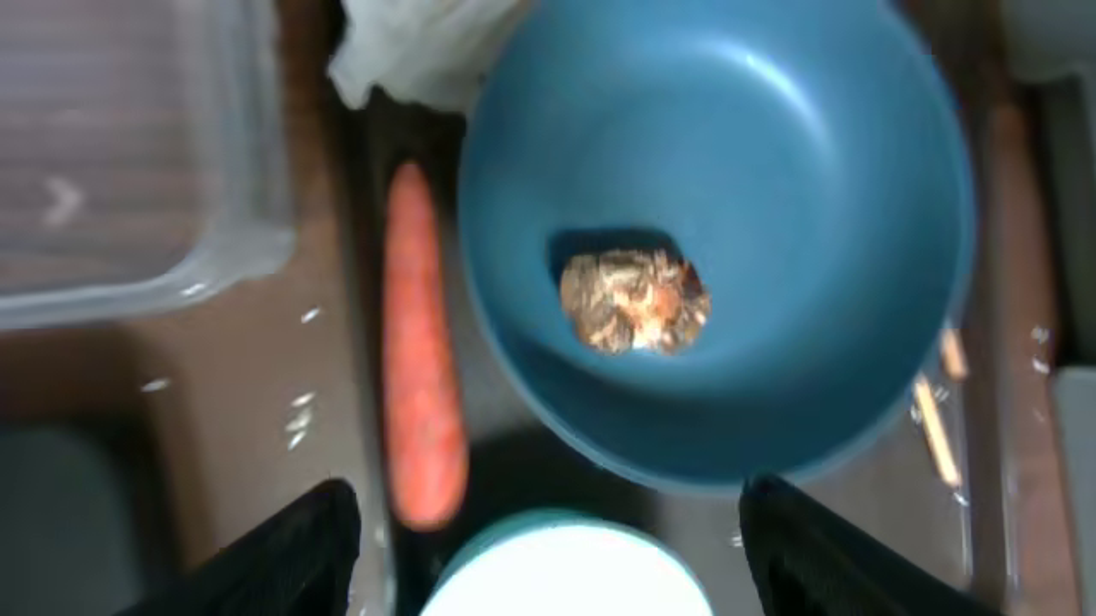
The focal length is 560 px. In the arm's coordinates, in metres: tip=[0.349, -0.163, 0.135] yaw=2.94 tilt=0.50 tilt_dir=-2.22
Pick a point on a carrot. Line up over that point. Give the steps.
Carrot: pixel (423, 428)
Spot straight below the gripper: (473, 387)
Offset right in the picture ≈ -0.020 m
Offset up in the picture ≈ -0.011 m
Picture right, in the arm's axes = (cos(yaw), sin(yaw)) = (cos(2.94), sin(2.94)) = (-0.980, 0.200)
Picture up, in the arm's axes = (-sin(yaw), cos(yaw)) = (-0.200, -0.980)
Move = offset right × picture right + offset up × picture up = -0.020 × (-0.980, 0.200) + (-0.011) × (-0.200, -0.980) = (0.022, 0.007) m
Target = tip + move = (0.349, -0.163) + (0.022, 0.007) = (0.371, -0.156) m
Length of the move = √(0.022² + 0.007²) = 0.023 m
Lined up before moving (within 0.02 m)? 0.023 ≥ 0.02, so no
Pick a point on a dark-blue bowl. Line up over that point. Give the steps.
Dark-blue bowl: pixel (737, 125)
Spot straight below the gripper: (473, 387)
Offset right in the picture ≈ 0.113 m
Offset up in the picture ≈ 0.114 m
Picture right, in the arm's axes = (cos(yaw), sin(yaw)) = (cos(2.94), sin(2.94)) = (-0.980, 0.200)
Picture up, in the arm's axes = (-sin(yaw), cos(yaw)) = (-0.200, -0.980)
Move = offset right × picture right + offset up × picture up = 0.113 × (-0.980, 0.200) + 0.114 × (-0.200, -0.980) = (-0.134, -0.089) m
Target = tip + move = (0.349, -0.163) + (-0.134, -0.089) = (0.215, -0.252) m
Length of the move = √((-0.134)² + (-0.089)²) = 0.161 m
Lined up before moving (within 0.02 m)? 0.161 ≥ 0.02, so no
